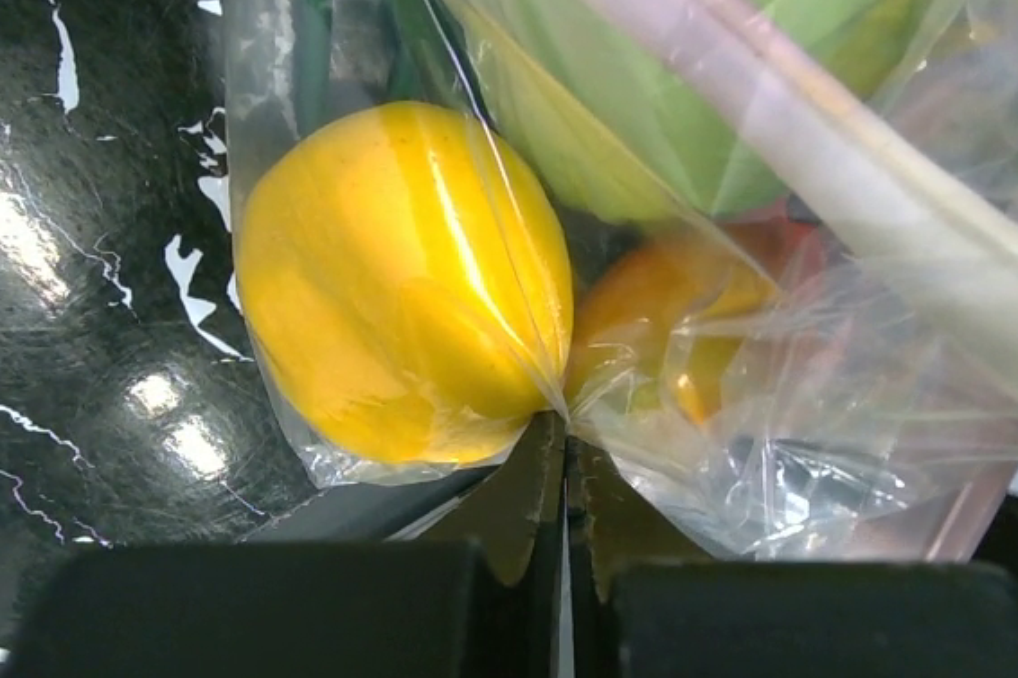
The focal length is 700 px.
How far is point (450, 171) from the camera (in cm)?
12.7
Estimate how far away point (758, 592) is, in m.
0.03
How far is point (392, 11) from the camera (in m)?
0.16
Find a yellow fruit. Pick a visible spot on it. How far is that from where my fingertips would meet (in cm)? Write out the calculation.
Where the fingertips would meet: pixel (567, 435), depth ≈ 14.9 cm
Yellow fruit: pixel (398, 281), depth ≈ 12.7 cm
Ahead = object depth − fingertip depth = 12.7 − 14.9 = -2.2 cm
Right of the fingertips ≈ -3.0 cm
Down from the fingertips ≈ -3.1 cm
Straight-line distance = √(ahead² + right² + down²) = √((-2.2)² + (-3.0)² + (-3.1)²) = 4.8 cm
